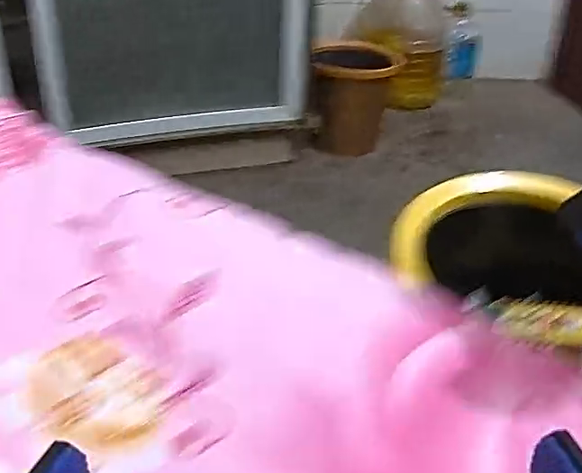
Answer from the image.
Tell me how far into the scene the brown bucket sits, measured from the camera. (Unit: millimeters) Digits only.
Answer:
1395
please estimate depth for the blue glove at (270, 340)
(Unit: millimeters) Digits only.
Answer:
Not in the image.
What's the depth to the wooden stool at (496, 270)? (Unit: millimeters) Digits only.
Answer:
Can't see any wooden stool.
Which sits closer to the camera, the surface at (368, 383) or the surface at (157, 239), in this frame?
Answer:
surface at (368, 383)
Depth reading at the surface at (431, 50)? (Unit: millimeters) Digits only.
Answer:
1690
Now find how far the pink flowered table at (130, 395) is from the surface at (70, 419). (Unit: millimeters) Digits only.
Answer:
33
